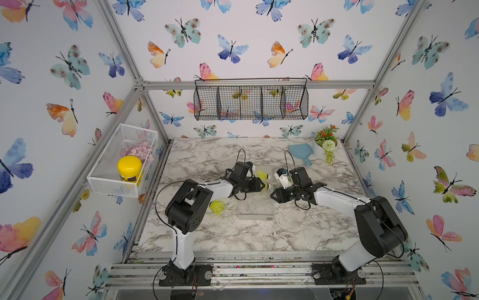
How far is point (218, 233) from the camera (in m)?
0.865
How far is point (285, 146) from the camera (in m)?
1.207
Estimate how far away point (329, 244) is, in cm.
83.7
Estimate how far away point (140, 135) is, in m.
1.001
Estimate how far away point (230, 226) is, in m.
0.884
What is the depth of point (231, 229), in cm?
87.8
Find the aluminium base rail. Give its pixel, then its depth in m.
(264, 269), 0.779 m
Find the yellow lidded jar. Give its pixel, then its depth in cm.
(130, 167), 64.1 cm
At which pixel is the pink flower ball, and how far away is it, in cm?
(143, 150), 70.5 cm
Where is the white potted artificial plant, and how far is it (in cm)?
(326, 141), 102.1 cm
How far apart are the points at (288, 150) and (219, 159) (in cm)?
42.8
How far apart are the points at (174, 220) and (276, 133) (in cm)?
88.5
